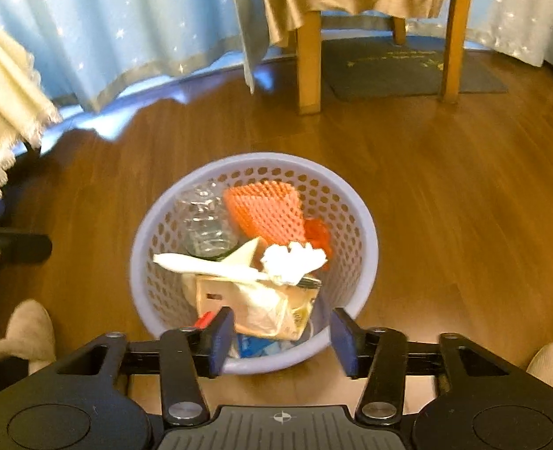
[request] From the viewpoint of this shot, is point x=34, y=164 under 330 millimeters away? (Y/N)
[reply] N.
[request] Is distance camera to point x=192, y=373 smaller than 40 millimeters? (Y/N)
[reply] N.
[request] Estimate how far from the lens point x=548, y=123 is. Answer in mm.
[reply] 707
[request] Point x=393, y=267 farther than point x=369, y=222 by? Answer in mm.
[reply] 196
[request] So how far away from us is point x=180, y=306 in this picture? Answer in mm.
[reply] 353
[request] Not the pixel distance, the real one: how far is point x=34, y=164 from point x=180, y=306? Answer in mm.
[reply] 835
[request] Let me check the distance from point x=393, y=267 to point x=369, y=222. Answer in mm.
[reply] 230
